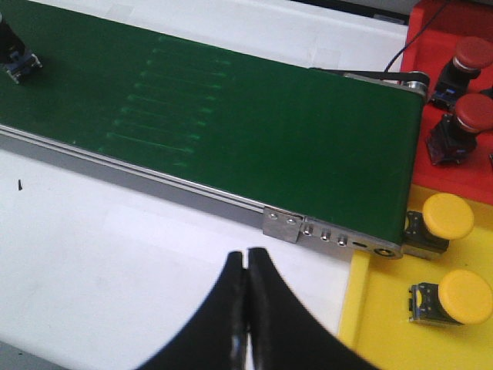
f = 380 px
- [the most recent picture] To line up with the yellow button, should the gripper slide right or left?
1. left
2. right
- 2
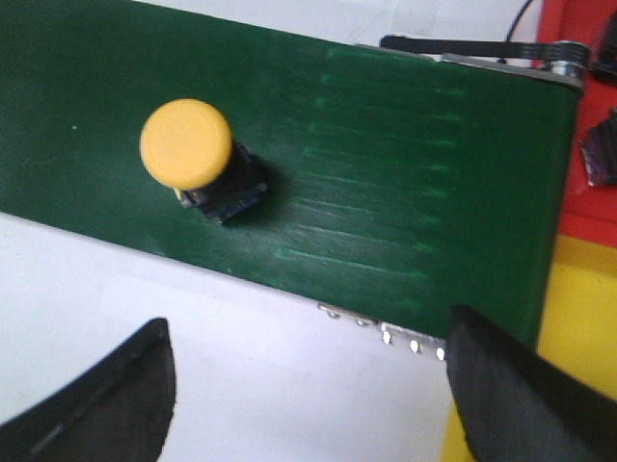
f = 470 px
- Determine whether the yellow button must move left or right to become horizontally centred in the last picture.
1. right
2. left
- 1
